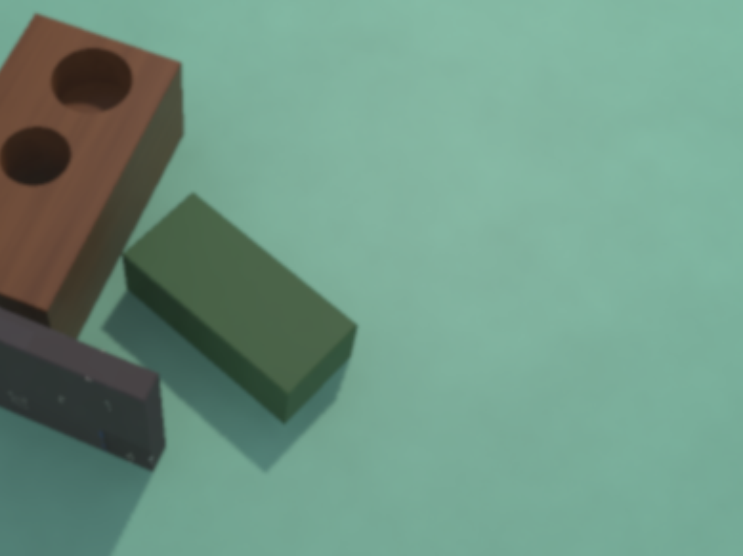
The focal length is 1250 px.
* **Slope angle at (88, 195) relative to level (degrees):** 0
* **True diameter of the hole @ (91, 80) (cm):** 4
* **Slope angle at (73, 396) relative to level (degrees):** 90
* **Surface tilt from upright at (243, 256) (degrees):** 90
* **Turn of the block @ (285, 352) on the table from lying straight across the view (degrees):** 40
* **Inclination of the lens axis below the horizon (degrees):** 61
